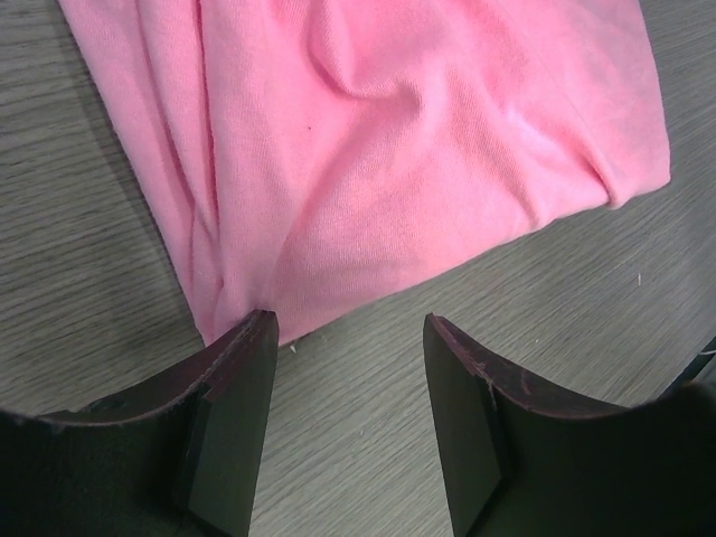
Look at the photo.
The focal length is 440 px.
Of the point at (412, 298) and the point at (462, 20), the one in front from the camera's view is the point at (462, 20).
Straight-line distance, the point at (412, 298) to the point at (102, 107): 0.134 m.
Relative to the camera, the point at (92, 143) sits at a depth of 0.128 m.
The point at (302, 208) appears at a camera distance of 0.139 m.
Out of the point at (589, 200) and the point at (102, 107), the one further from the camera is the point at (589, 200).
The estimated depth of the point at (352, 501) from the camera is 0.184 m.
